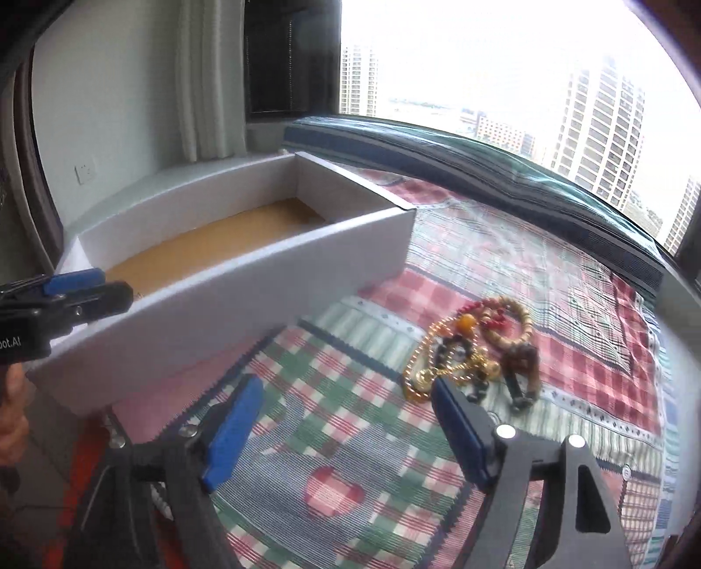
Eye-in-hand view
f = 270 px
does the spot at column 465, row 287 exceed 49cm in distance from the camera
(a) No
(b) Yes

(a) No

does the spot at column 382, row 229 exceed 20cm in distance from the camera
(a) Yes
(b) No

(a) Yes

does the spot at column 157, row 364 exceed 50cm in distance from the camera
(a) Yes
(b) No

(b) No

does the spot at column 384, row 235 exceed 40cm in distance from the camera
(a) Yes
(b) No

(b) No

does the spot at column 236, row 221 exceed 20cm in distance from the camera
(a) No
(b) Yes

(b) Yes

